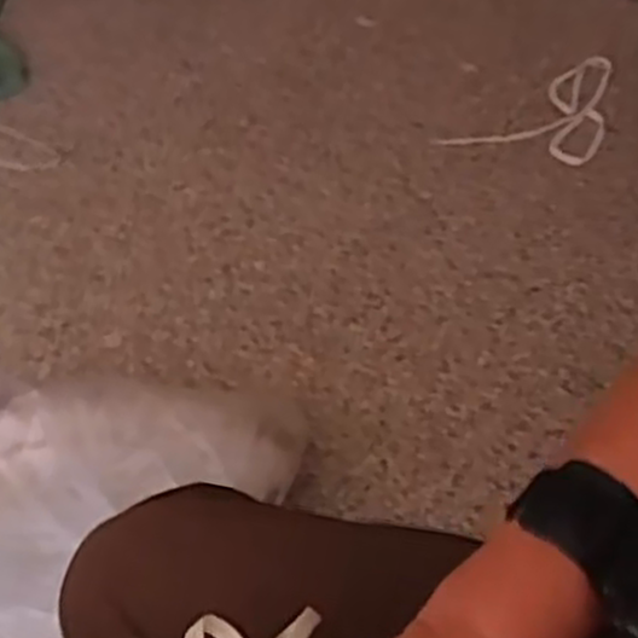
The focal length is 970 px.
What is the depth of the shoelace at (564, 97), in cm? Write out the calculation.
Edges: (445, 148), (608, 58)
Actual size: about 27.1 cm
Size in pixels = sqrt((608 - 445)^2 + (148 - 58)^2) = 186 px
Depth = focal length * actual size / size in pixels = 970 * 27.1 / 186 = 141.3 cm
